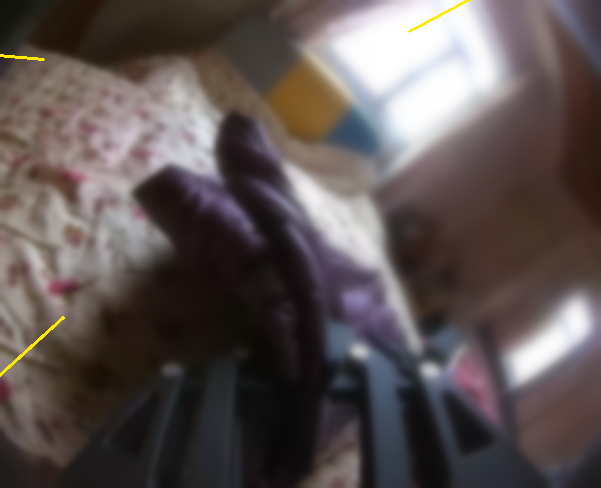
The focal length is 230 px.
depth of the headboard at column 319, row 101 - 97 cm
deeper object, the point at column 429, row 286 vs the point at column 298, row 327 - the point at column 429, row 286
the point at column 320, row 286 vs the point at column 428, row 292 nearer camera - the point at column 320, row 286
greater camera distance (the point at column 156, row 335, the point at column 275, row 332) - the point at column 156, row 335
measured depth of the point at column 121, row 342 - 13 cm
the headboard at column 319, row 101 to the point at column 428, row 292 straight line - 191 cm
